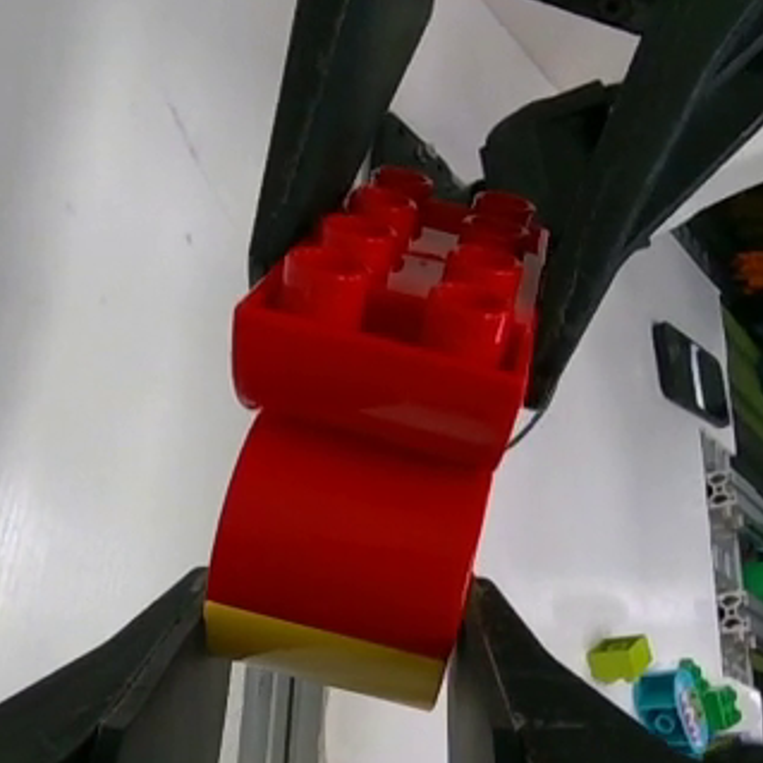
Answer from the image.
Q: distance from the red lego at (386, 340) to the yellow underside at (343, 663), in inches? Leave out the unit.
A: 1.6
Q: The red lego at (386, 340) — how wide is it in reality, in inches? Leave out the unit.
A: 1.2
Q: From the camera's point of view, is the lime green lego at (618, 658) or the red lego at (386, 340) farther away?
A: lime green lego
